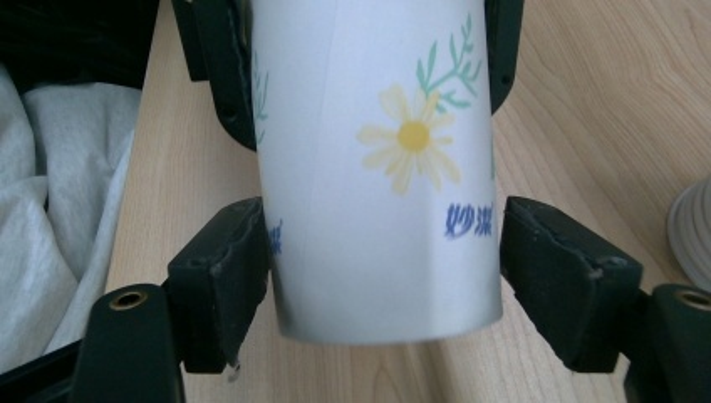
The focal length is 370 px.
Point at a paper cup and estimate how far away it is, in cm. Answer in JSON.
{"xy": [378, 193], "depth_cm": 6.4}
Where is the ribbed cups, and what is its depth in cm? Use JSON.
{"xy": [691, 240], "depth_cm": 15.0}
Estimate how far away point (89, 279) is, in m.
0.18
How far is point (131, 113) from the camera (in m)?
0.26
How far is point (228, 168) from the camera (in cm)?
20.6
